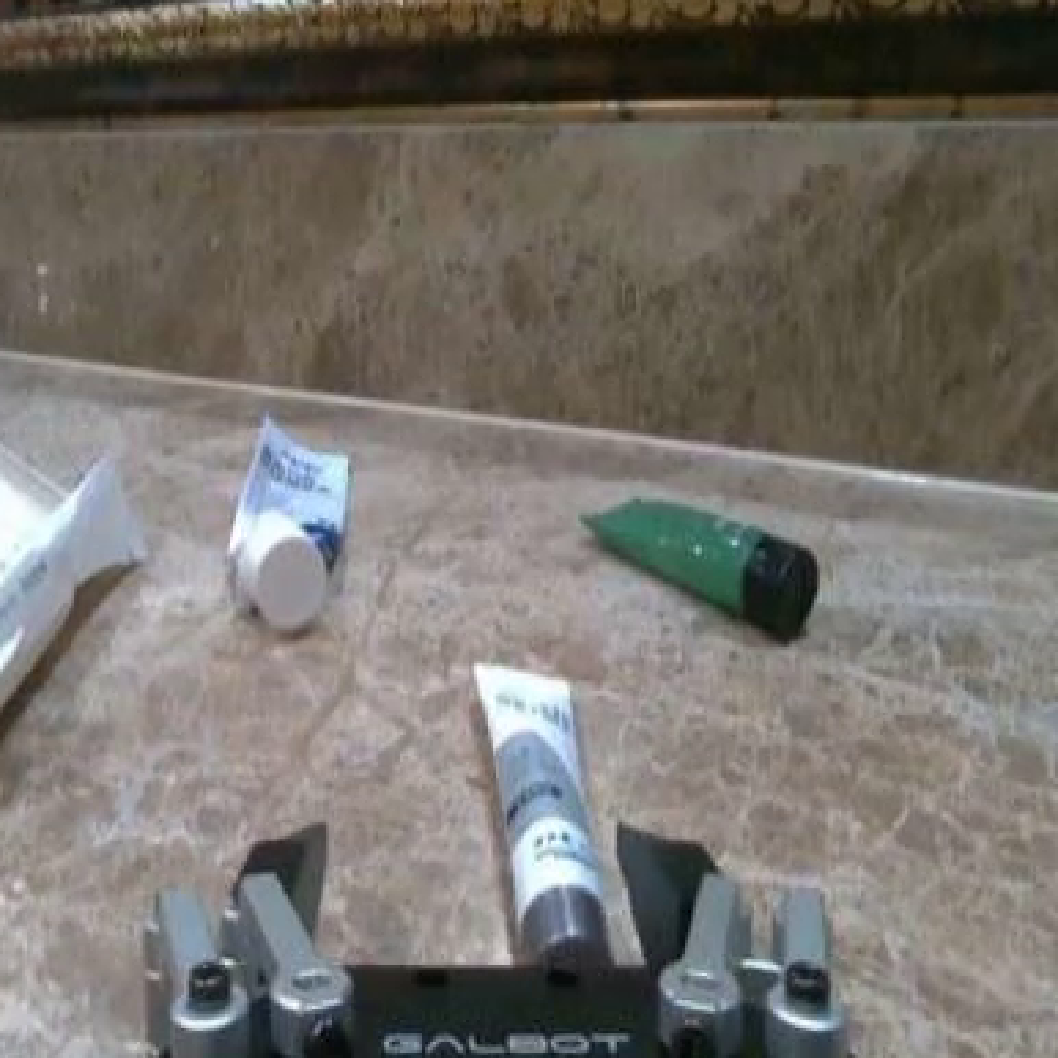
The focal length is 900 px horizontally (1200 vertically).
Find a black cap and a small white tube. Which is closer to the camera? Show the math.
Black cap: pixel (782, 590), depth: about 32.5 cm
Small white tube: pixel (538, 807), depth: about 23.6 cm
Depths: 23.6 < 32.5
Closer: small white tube
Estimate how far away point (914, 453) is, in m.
0.42
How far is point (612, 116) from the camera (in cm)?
44.8
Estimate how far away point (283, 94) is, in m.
0.53
